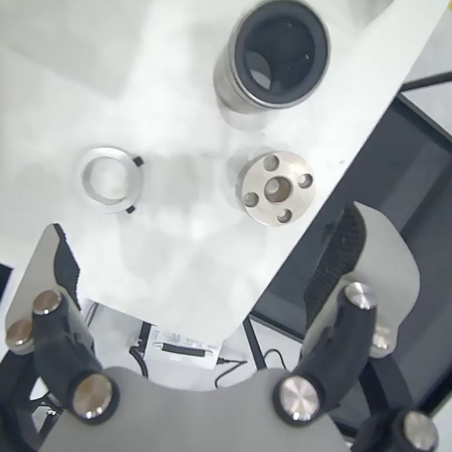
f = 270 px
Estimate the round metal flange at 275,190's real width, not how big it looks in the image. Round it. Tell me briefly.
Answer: It's about 6 cm across.
